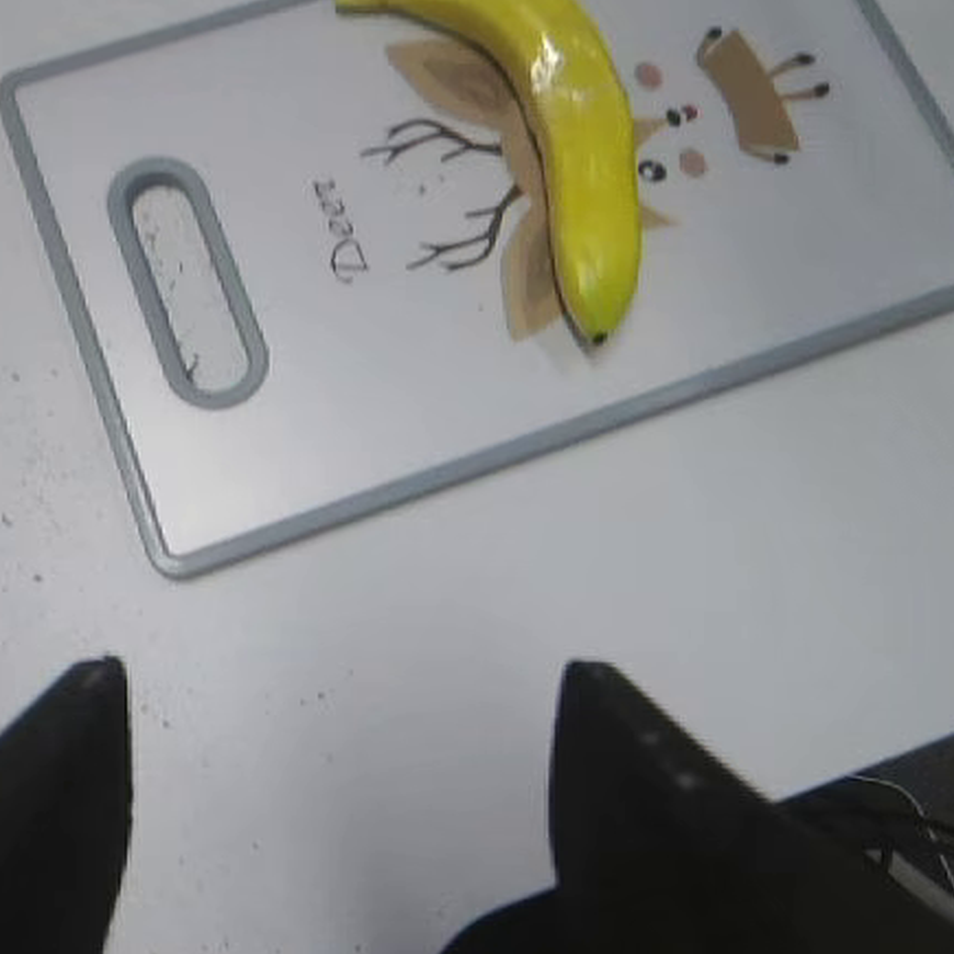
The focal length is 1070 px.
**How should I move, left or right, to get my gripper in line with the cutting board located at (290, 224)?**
left

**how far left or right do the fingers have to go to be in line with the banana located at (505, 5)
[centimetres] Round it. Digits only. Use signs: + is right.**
6

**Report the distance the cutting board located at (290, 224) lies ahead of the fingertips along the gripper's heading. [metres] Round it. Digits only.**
0.31

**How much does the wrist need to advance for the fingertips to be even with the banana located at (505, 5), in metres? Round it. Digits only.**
0.32

